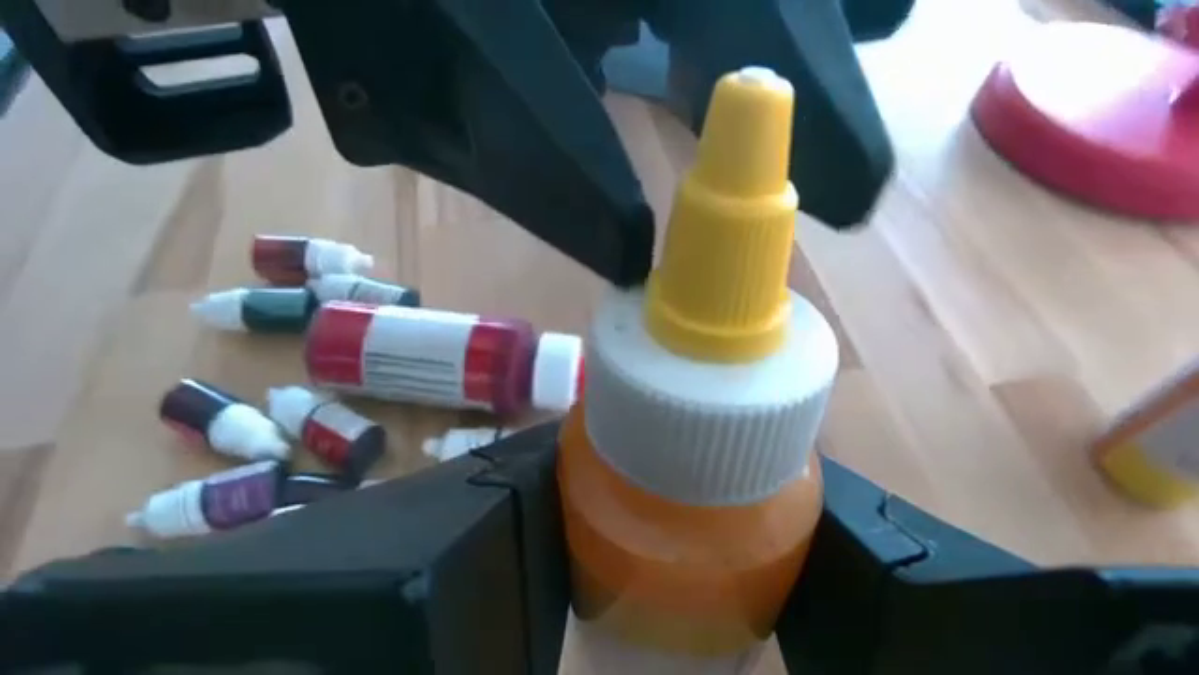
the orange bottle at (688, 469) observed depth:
2.5 inches
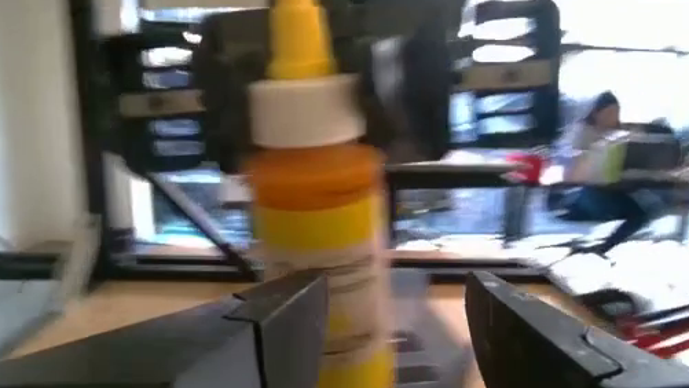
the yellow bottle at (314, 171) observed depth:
4.1 inches
